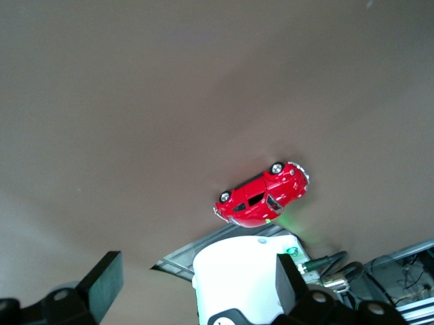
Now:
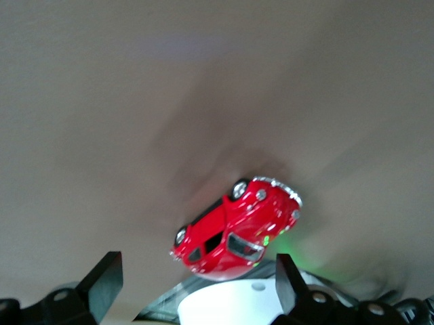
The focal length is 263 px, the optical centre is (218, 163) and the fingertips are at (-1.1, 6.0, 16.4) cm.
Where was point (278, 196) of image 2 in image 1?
[299, 175]
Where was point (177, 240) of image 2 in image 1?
[221, 199]
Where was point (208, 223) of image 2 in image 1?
[251, 188]
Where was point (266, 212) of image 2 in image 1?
[292, 184]
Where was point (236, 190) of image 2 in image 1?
[274, 168]
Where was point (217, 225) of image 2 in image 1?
[259, 188]
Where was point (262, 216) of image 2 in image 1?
[288, 186]
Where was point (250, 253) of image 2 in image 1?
[276, 209]
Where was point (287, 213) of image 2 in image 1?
[301, 187]
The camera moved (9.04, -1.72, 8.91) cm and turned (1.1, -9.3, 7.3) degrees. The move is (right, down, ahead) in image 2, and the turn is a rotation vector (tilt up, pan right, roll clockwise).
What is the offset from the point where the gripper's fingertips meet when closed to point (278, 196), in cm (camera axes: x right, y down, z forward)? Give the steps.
Match in image 1: (299, 175)
Lens distortion: small
Corrected for the turn = (299, 175) rotated by (-1.1, 9.3, -7.3) degrees = (350, 167)
Shift in x = 350 − 278 = 72 px
Pixels from centre = 350 − 218 = 132 px
Depth = (focal length × move right − pixels from centre × move ahead) ÷ shift = (263 × 9.04 − 132 × 8.91) ÷ 72 = (2377.52 − 1176.12) ÷ 72 = 1201.4 ÷ 72 = 16.7 cm
Right of the camera = (x − centre x) × depth ÷ focal length = (278 − 218) × 16.7 ÷ 263 = 3.8 cm
Down from the camera = (y − centre y) × depth ÷ focal length = (196 − 163) × 16.7 ÷ 263 = 2.1 cm
Offset = (right, down, depth) − fingertips = (3.8, 2.1, 16.7) − (-1.1, 6.0, 16.4) = (4.9, -3.9, 0.3) cm
Between the fingers? no
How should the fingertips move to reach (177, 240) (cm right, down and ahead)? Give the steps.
Match in image 1: (221, 199)
Lens distortion: small
Corrected for the turn = (221, 199) rotated by (-1.1, 9.3, -7.3) degrees = (269, 201)
Shift in x = 269 − 177 = 92 px
Pixels from centre = 269 − 218 = 51 px
Depth = (focal length × move right − pixels from centre × move ahead) ÷ shift = (263 × 9.04 − 51 × 8.91) ÷ 92 = (2377.52 − 454.41) ÷ 92 = 1923.11 ÷ 92 = 20.9 cm
Right of the camera = (x − centre x) × depth ÷ focal length = (177 − 218) × 20.9 ÷ 263 = -3.3 cm
Down from the camera = (y − centre y) × depth ÷ focal length = (240 − 163) × 20.9 ÷ 263 = 6.1 cm
Offset = (right, down, depth) − fingertips = (-3.3, 6.1, 20.9) − (-1.1, 6.0, 16.4) = (-2.2, 0.1, 4.5) cm
Between the fingers? no
